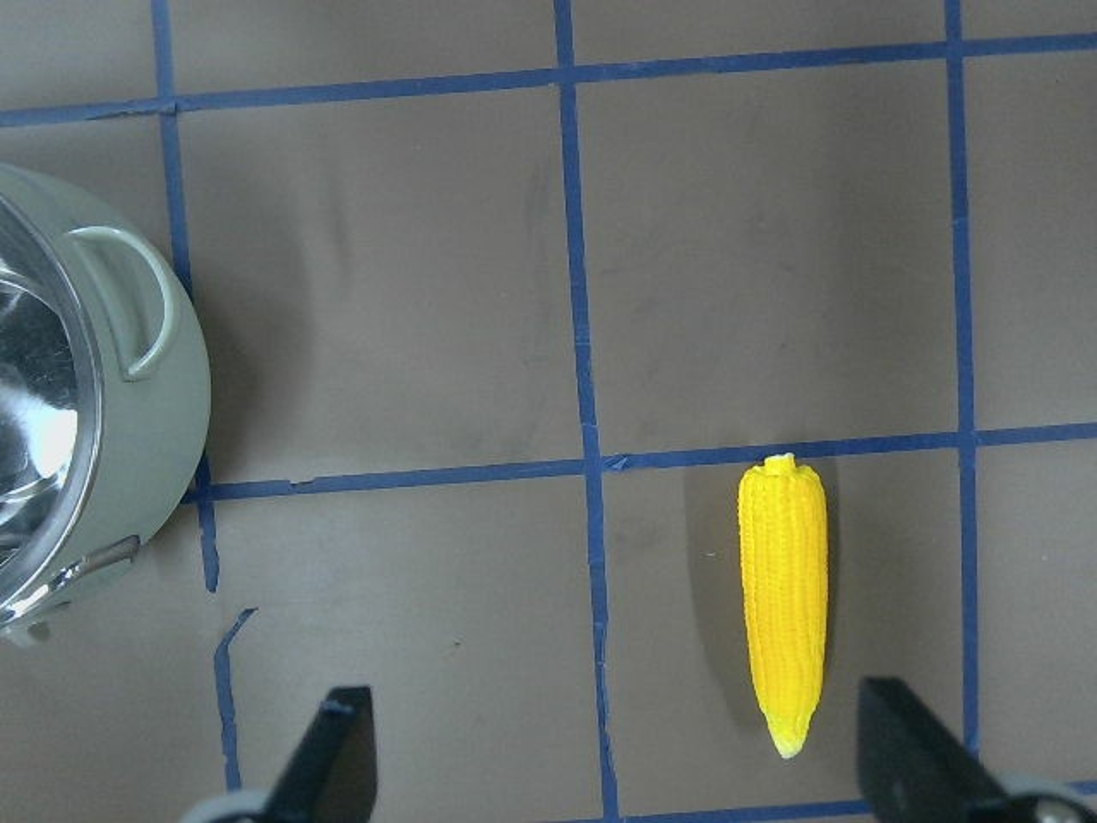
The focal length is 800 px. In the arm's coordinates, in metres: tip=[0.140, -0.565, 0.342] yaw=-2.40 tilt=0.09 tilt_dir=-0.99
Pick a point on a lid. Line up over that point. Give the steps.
Lid: pixel (47, 378)
Spot straight below the gripper: (569, 495)
Error right in the image ≈ -0.297 m
Error up in the image ≈ 0.080 m
Image right, in the arm's axes = (cos(yaw), sin(yaw)) = (cos(-2.40), sin(-2.40)) = (-0.737, -0.675)
Image up, in the arm's axes = (-sin(yaw), cos(yaw)) = (0.675, -0.737)
Move = error right * image right + error up * image up = -0.297 * (-0.737, -0.675) + 0.080 * (0.675, -0.737) = (0.273, 0.142) m
Target = tip + move = (0.140, -0.565) + (0.273, 0.142) = (0.413, -0.423) m
Length of the move = sqrt(0.273^2 + 0.142^2) = 0.308 m
Lined up before moving (within 0.02 m)? 0.308 >= 0.02, so no
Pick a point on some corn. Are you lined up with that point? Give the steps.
Corn: pixel (782, 504)
Spot straight below the gripper: (569, 495)
Error right in the image ≈ 0.121 m
Error up in the image ≈ -0.002 m
Image right, in the arm's axes = (cos(yaw), sin(yaw)) = (cos(-2.40), sin(-2.40)) = (-0.737, -0.675)
Image up, in the arm's axes = (-sin(yaw), cos(yaw)) = (0.675, -0.737)
Move = error right * image right + error up * image up = 0.121 * (-0.737, -0.675) + (-0.002) * (0.675, -0.737) = (-0.091, -0.080) m
Target = tip + move = (0.140, -0.565) + (-0.091, -0.080) = (0.049, -0.645) m
Length of the move = sqrt((-0.091)^2 + (-0.080)^2) = 0.121 m
Lined up (within 0.02 m)? 0.121 >= 0.02, so no
